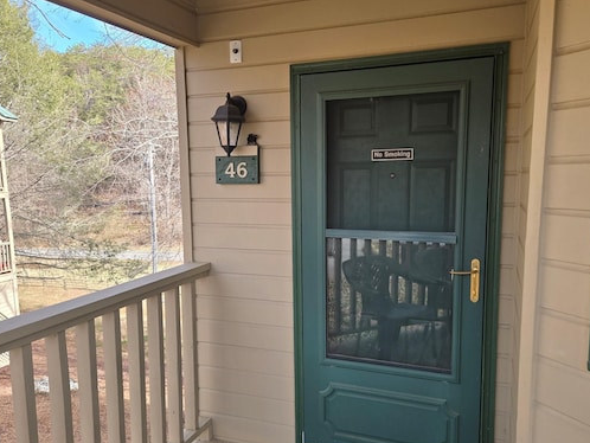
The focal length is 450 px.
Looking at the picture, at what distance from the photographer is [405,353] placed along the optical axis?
2238 mm

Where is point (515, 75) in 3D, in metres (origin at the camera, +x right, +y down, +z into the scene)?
(0.94, -0.62, 1.96)

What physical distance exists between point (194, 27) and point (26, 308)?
6.77m

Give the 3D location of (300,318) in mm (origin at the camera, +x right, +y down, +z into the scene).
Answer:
(28, 517, 2394)

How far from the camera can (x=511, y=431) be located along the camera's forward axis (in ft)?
5.69

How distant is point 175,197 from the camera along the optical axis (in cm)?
770

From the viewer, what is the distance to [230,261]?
2.52m

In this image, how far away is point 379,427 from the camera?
2289 millimetres

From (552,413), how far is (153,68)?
300 inches

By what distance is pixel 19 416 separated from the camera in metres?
1.52

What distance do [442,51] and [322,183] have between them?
0.80 m

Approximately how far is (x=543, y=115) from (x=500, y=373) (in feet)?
4.17

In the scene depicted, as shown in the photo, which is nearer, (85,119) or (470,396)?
(470,396)

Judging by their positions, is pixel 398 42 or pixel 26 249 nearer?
pixel 398 42

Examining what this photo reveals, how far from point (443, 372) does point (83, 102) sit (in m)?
7.48

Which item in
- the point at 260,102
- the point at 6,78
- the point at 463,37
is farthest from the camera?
the point at 6,78

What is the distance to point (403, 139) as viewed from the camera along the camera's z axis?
7.10ft

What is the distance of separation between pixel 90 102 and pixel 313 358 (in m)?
6.91

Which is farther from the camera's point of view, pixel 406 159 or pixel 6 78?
pixel 6 78

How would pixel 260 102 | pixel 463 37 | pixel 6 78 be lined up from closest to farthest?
pixel 463 37 < pixel 260 102 < pixel 6 78

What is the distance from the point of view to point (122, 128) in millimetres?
7762

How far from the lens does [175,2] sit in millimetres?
2319

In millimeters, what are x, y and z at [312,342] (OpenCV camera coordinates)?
(91, 649, 2387)
